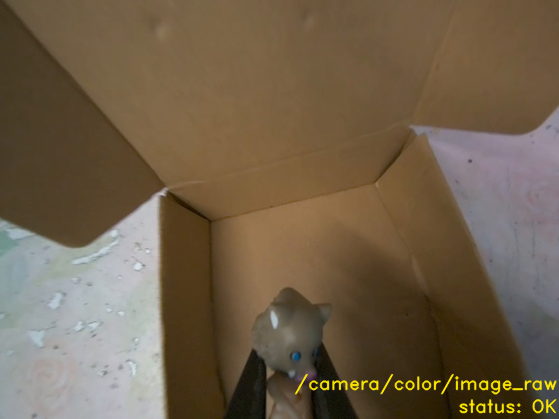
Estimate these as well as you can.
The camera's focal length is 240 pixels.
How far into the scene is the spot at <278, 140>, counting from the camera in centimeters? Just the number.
12.5
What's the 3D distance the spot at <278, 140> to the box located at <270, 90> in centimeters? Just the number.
2.6
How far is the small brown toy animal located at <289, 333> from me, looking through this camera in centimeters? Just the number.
8.1
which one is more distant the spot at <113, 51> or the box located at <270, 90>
box located at <270, 90>
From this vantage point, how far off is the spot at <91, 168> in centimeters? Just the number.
9.7
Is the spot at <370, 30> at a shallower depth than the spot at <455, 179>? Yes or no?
Yes
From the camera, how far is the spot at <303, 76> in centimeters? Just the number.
10.0
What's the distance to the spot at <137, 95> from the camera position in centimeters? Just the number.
9.4
